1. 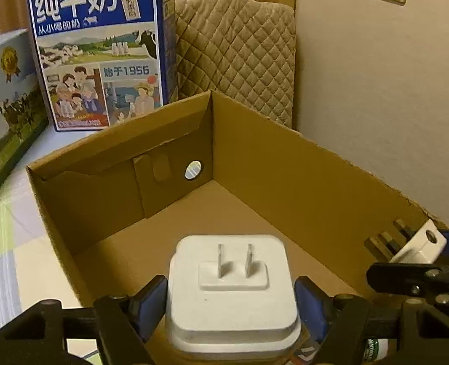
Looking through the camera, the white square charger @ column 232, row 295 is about 12.4 cm away.
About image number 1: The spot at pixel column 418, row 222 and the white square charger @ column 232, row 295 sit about 16.4 cm from each other.
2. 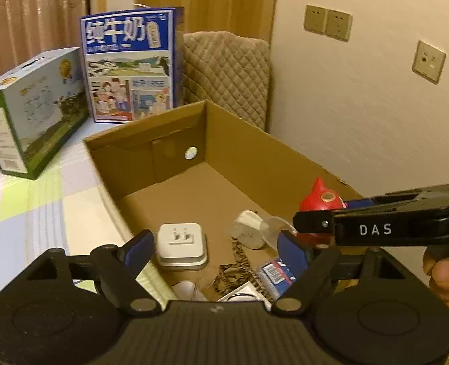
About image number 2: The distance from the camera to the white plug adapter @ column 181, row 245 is 30.3 cm.
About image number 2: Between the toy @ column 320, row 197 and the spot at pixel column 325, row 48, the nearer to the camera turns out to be the toy @ column 320, row 197.
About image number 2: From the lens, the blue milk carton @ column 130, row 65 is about 47.1 cm away.
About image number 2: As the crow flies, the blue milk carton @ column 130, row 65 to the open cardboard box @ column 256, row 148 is 34.6 cm.
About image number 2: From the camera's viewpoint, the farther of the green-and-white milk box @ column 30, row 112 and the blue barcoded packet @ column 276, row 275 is the green-and-white milk box.
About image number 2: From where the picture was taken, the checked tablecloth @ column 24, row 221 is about 32.0 cm away.
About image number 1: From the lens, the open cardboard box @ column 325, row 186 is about 27.0 cm away.
